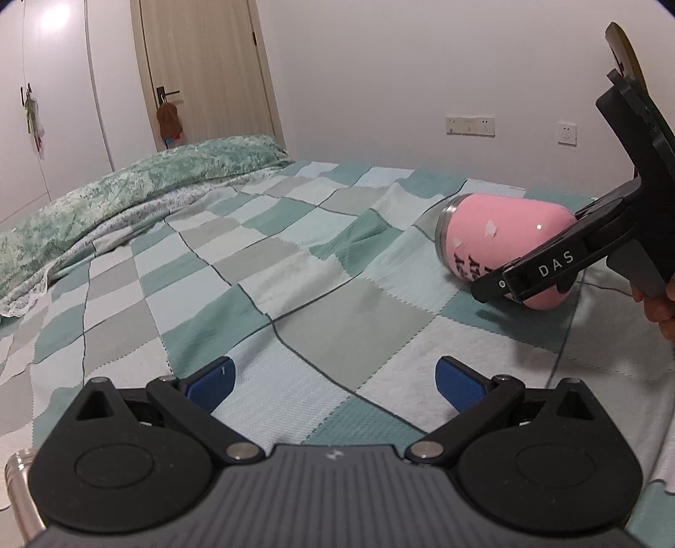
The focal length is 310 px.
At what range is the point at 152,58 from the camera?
1.339m

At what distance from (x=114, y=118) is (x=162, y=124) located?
0.326 meters

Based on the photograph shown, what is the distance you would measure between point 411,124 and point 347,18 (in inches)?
29.73

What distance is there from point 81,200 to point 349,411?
829 mm

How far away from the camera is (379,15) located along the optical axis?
3.949ft

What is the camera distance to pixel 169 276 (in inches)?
16.09

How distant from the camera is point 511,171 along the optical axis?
125.1cm

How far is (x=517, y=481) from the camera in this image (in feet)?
0.144

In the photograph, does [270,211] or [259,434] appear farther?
[270,211]

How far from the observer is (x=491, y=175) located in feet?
4.383

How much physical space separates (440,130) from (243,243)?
52.89 inches

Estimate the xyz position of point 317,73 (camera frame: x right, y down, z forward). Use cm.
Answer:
(-12.3, -132.0, 169.4)

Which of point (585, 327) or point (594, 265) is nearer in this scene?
point (585, 327)

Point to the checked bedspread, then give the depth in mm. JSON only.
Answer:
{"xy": [295, 270], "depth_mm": 349}

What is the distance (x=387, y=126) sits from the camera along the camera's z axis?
159.9cm

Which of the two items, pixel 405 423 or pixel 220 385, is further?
pixel 405 423

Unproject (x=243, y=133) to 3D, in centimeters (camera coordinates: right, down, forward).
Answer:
(-65.8, -103.6, 198.3)

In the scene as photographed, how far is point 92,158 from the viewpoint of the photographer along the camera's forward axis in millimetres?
1325
